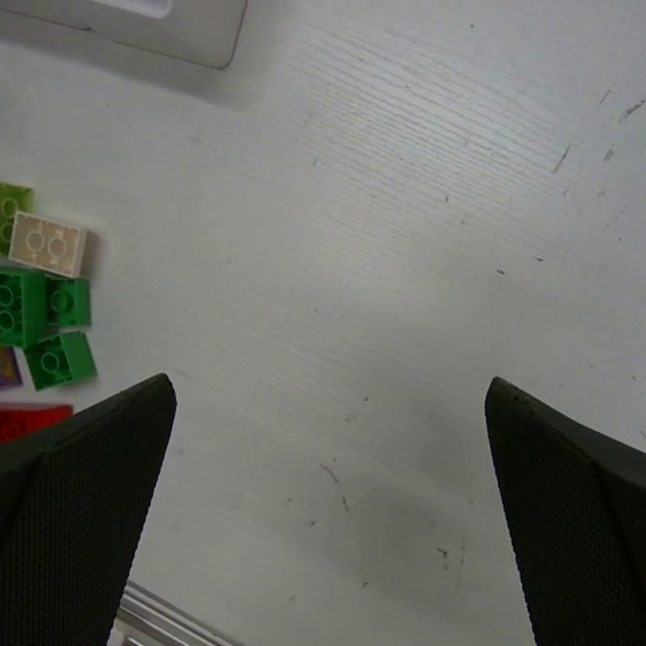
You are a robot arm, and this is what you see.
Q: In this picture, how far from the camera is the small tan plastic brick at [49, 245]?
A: 33.0 cm
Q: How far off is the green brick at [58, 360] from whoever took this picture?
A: 33.8 cm
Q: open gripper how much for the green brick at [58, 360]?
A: 3.9 cm
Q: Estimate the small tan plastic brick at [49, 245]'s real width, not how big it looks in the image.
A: 3.1 cm
